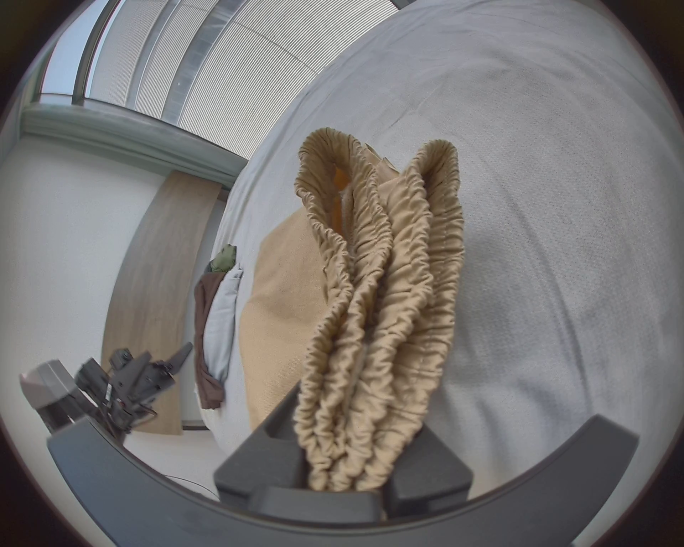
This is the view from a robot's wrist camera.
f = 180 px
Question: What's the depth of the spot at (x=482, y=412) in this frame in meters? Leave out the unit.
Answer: 0.063

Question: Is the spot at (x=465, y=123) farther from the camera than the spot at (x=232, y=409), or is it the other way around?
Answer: spot at (x=232, y=409)

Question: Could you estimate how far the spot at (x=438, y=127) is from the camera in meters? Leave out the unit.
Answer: 0.112

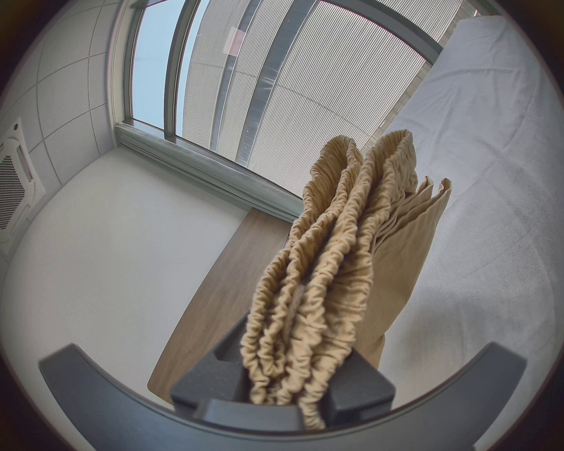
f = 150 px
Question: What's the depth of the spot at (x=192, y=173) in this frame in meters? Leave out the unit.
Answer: 1.208

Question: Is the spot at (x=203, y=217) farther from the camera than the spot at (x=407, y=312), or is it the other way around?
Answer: spot at (x=203, y=217)

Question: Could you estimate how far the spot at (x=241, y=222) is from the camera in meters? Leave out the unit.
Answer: 1.294

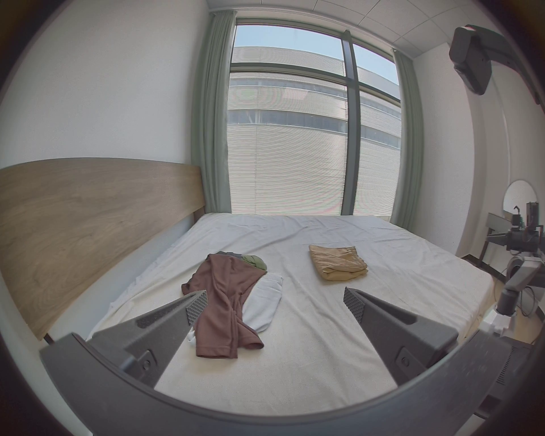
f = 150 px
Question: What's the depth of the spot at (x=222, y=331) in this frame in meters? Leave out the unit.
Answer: 0.293

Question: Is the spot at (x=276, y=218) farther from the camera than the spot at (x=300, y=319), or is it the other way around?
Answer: spot at (x=276, y=218)

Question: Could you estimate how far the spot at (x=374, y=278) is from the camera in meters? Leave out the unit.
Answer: 0.543

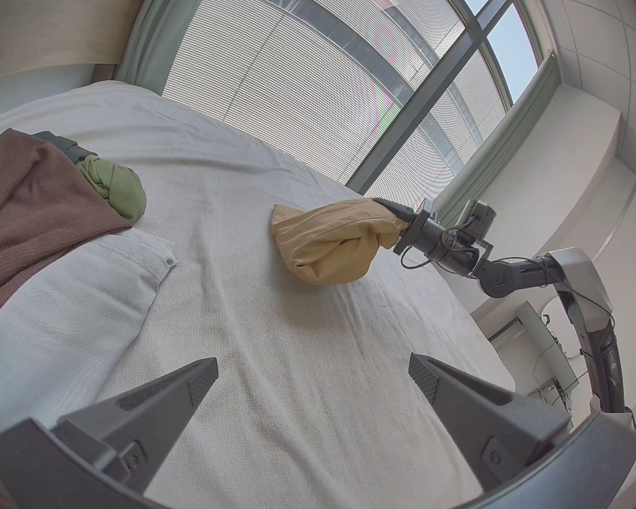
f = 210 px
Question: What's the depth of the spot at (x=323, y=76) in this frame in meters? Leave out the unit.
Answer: 0.923

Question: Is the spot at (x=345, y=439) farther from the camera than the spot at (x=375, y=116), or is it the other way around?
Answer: spot at (x=375, y=116)

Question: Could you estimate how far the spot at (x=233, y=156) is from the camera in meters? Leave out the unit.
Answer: 0.567

